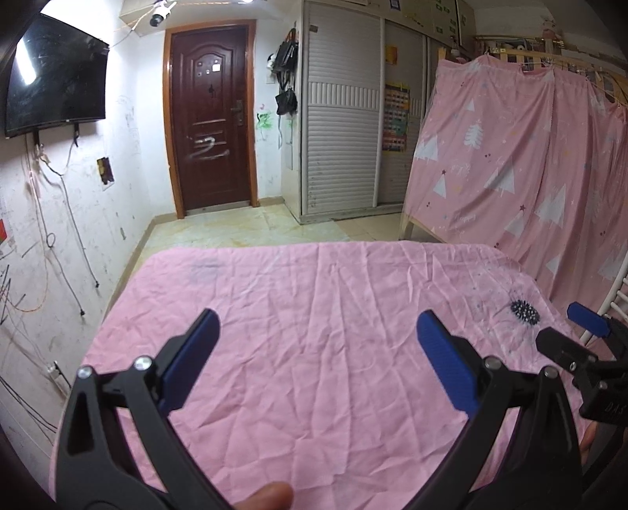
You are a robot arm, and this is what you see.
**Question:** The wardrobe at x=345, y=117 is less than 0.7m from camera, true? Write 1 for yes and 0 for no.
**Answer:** 0

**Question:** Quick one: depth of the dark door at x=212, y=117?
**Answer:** 1.96m

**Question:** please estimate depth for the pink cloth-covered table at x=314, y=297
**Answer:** 0.25m

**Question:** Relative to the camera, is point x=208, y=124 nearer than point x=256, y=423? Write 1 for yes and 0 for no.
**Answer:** 0

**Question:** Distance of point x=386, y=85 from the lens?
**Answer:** 1.79m

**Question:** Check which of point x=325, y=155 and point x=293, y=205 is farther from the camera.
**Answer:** point x=293, y=205

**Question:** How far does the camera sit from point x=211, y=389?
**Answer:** 0.15m

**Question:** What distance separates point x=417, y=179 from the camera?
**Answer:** 1.62m

